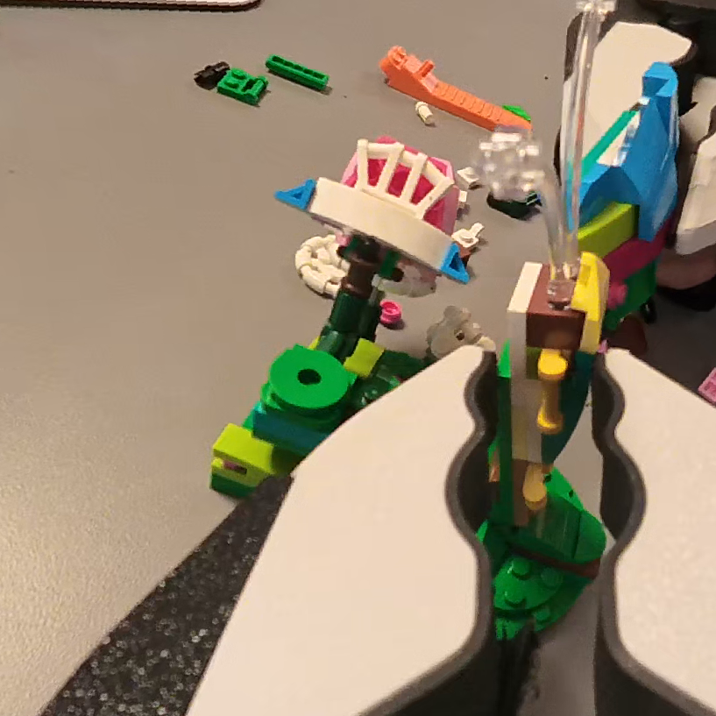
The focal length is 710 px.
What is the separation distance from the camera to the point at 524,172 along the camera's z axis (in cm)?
9.8

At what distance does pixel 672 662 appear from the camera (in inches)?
2.45

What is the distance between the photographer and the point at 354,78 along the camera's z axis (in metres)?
0.337

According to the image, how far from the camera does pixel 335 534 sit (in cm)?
8.8

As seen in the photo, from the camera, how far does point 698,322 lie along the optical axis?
268 mm

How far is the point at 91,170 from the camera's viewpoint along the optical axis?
0.254 metres

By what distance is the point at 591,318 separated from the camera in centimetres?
11.7
